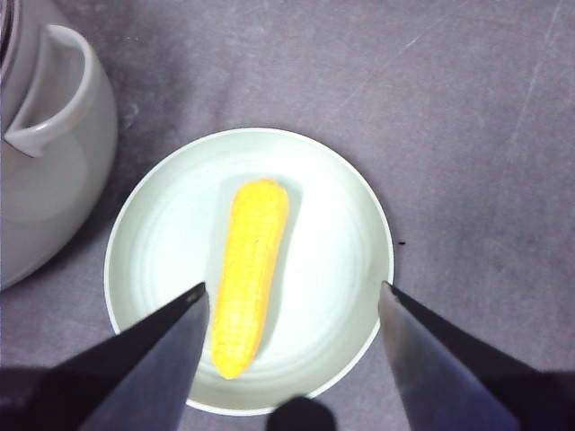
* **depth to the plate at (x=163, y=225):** 31 cm.
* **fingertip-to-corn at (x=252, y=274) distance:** 13 cm.
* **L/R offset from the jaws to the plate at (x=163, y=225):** 10 cm to the left.
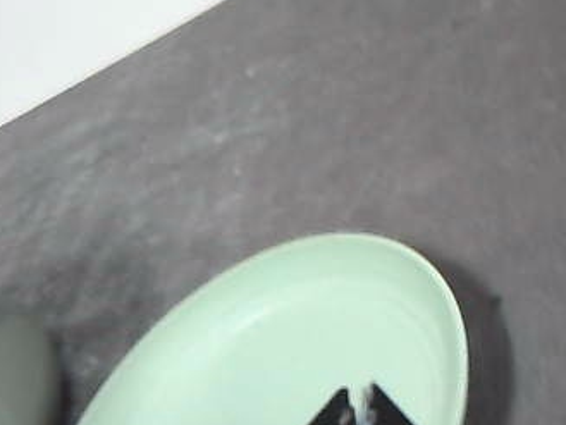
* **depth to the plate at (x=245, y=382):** 36 cm.
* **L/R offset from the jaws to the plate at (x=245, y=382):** 5 cm to the left.
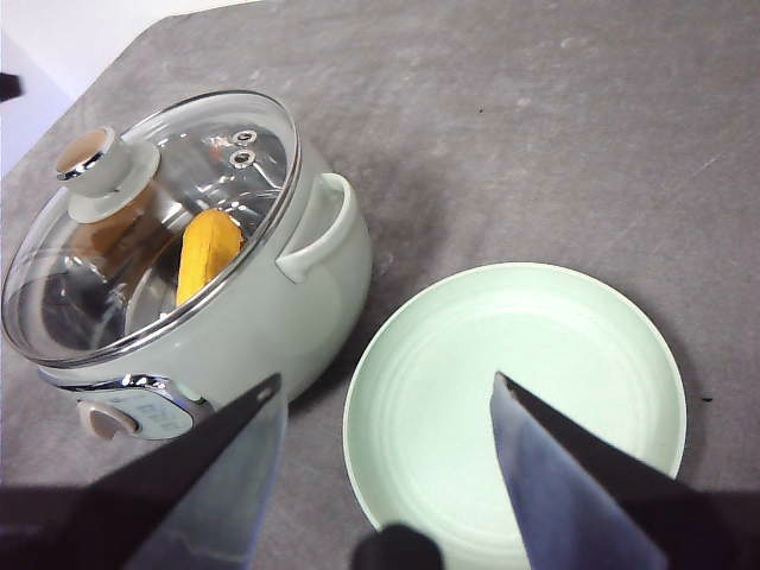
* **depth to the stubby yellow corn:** 41 cm.
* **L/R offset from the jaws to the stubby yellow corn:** 14 cm to the left.
